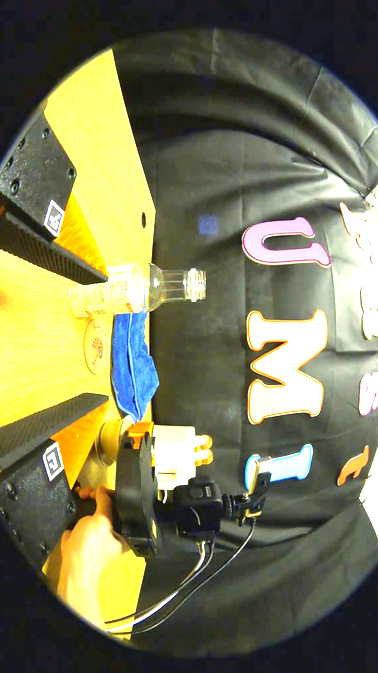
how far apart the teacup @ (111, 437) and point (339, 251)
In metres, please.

0.959 meters

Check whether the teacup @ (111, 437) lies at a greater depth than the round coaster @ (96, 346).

nope

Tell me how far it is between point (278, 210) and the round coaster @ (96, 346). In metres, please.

0.774 meters

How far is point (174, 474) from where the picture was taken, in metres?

0.385 meters

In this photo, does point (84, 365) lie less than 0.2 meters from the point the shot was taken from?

nope

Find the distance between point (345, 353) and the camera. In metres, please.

0.545 meters

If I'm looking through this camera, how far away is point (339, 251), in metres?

0.566 meters

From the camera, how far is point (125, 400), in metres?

0.389 meters

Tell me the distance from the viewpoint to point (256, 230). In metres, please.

0.612 meters

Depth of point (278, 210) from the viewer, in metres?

0.610 meters

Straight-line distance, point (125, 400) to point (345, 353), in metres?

0.773 meters

